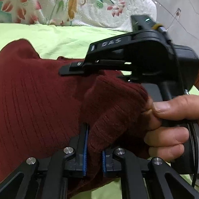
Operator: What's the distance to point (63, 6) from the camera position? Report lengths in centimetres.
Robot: I'd say 36.0 centimetres.
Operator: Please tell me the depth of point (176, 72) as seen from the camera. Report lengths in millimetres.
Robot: 105 millimetres.
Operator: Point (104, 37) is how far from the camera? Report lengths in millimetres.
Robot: Approximately 459 millimetres.
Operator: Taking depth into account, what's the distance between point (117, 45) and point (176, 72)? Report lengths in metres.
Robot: About 0.066 metres apart.
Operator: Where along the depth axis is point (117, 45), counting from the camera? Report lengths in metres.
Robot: It's about 0.104 metres away.
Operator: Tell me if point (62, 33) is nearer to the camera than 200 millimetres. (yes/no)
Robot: No
